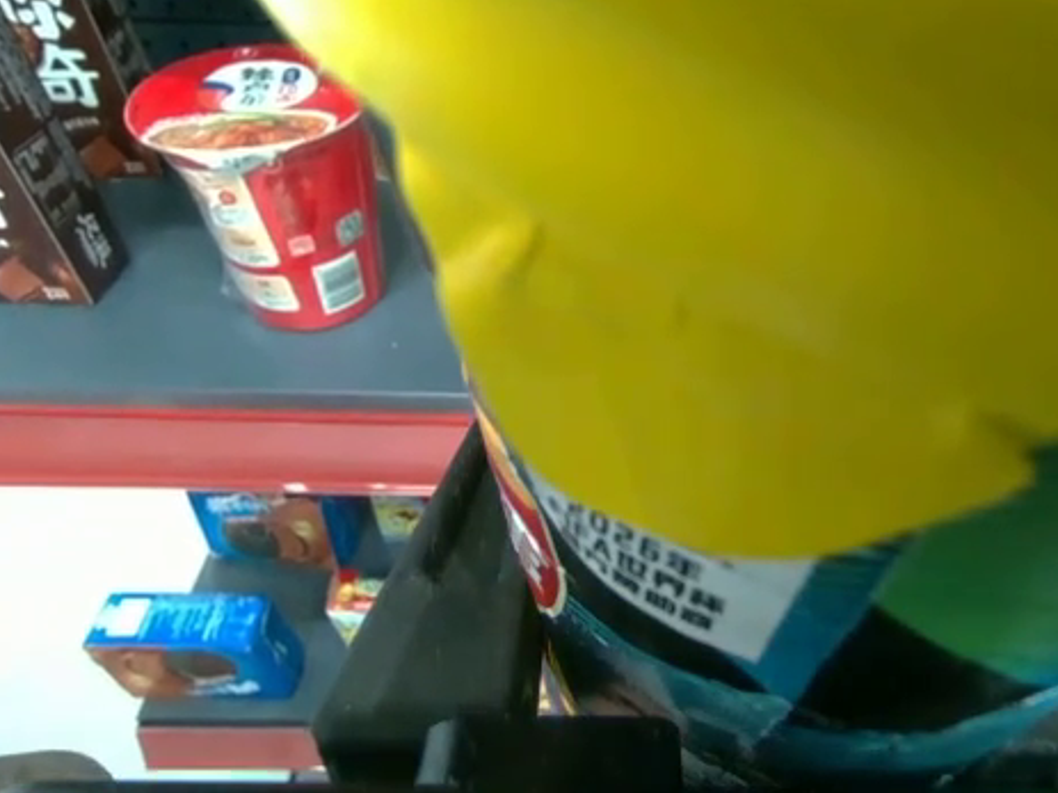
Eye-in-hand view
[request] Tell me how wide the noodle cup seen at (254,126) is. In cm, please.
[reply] 7.8 centimetres
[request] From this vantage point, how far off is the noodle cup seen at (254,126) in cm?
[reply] 29.1 centimetres
